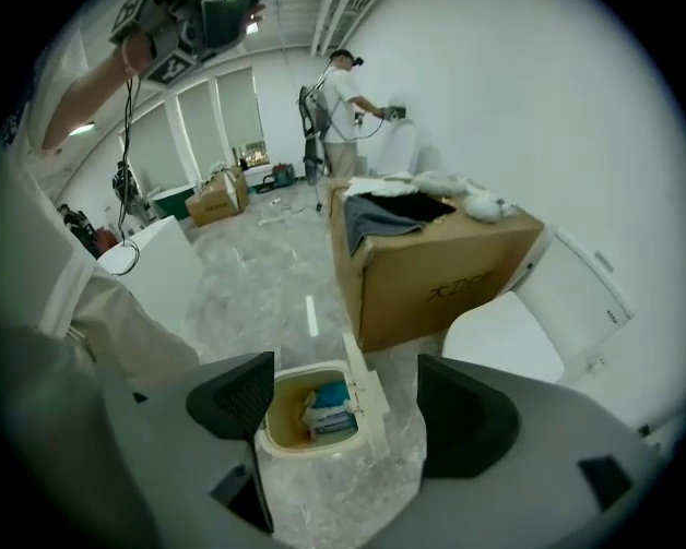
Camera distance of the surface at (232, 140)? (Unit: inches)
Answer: around 86.0 inches
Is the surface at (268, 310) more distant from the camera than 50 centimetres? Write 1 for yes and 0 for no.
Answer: 1
